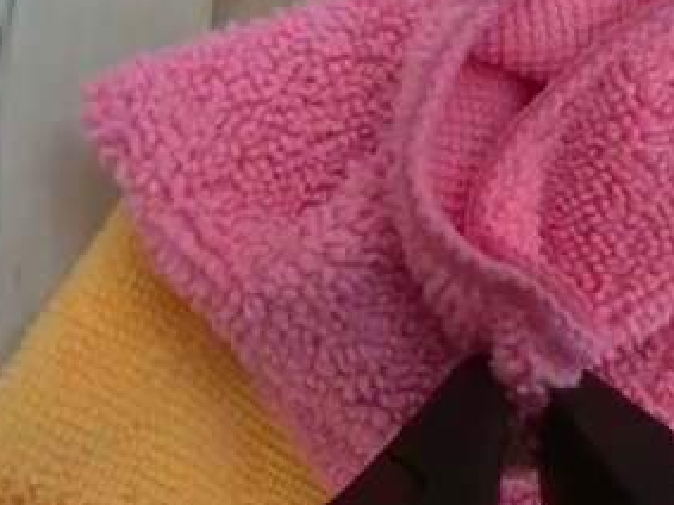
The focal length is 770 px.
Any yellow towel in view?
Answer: Yes
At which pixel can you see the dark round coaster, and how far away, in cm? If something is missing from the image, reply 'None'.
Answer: None
